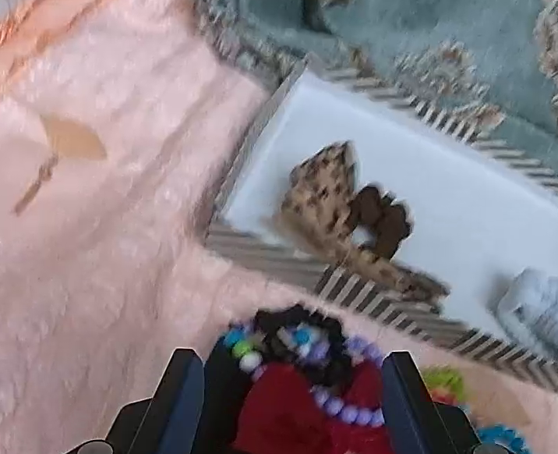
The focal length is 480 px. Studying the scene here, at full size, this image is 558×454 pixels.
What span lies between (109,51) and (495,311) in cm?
40.4

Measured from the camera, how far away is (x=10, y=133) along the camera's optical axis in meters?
0.34

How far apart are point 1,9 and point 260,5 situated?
1.082 ft

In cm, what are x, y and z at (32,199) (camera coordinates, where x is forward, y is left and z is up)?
(30.7, 17.3, 2.1)

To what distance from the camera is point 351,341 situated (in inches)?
11.46

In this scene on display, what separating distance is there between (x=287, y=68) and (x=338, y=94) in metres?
0.06

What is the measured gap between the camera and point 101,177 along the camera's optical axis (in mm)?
336

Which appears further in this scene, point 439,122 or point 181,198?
point 439,122

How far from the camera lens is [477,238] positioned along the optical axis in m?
0.38

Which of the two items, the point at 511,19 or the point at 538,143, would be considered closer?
the point at 511,19

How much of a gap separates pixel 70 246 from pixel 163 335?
0.269ft

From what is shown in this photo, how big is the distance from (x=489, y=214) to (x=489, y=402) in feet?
0.59

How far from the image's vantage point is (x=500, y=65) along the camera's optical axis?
1.540ft

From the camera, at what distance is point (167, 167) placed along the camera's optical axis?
1.077ft

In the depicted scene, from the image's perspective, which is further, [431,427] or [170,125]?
[170,125]

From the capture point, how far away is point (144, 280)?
261 mm

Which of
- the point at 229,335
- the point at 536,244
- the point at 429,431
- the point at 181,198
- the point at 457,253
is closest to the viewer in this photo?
the point at 429,431

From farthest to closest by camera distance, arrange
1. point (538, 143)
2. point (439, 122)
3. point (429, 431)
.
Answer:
1. point (538, 143)
2. point (439, 122)
3. point (429, 431)

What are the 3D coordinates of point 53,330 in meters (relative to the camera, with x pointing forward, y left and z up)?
(0.221, 0.114, -0.051)

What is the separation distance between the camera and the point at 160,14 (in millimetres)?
473

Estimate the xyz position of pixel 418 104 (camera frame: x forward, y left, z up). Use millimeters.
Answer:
(429, -130, 115)

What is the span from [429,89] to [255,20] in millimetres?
194

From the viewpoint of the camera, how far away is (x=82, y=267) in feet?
0.81
